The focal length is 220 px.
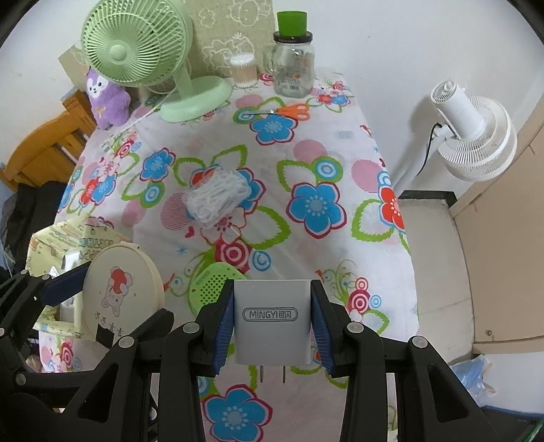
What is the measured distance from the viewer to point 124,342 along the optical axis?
0.194 ft

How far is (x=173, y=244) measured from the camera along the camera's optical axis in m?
0.283

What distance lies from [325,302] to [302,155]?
10.98 inches

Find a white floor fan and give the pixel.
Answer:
(470, 130)

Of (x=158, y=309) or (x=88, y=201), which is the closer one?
(x=158, y=309)

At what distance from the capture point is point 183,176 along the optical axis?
1.098 ft

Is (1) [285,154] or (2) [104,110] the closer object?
(1) [285,154]

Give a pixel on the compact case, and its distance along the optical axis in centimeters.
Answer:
(120, 294), 11.1 centimeters

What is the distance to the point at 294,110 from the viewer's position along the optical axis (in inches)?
15.04

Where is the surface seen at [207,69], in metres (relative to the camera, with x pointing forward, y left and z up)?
(0.448, 0.166, 0.391)

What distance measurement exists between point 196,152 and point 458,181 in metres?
1.283

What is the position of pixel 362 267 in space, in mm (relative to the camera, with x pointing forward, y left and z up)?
(252, -113, -57)

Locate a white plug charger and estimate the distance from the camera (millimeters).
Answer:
(273, 318), 98 millimeters

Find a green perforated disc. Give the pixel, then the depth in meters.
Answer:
(212, 285), 0.249 meters

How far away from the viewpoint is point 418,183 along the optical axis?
968 mm

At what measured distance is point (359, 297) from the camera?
0.236 meters

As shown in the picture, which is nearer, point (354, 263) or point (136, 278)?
point (136, 278)

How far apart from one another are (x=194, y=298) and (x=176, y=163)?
234 millimetres

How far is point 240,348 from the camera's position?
96 mm

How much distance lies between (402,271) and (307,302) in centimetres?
21.2

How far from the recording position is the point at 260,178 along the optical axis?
1.044 feet
